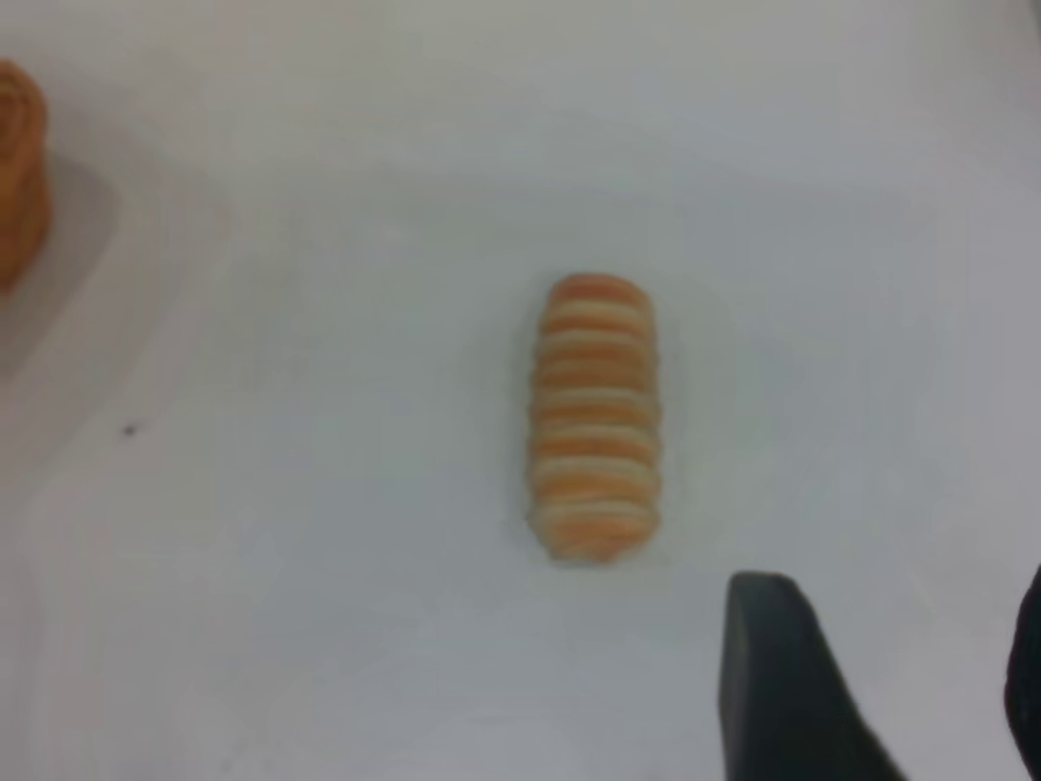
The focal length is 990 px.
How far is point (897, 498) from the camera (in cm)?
48.8
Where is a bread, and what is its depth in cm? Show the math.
Position in the image: (596, 415)
Endpoints: (594, 274), (594, 562)
Span in pixels = 562 - 274 = 288 px
Real span ≈ 14.4 cm
Depth = focal length * real span / span in pixels = 990 * 14.4 / 288 = 49.5 cm
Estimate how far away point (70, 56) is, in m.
0.597
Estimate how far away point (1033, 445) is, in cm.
50.0
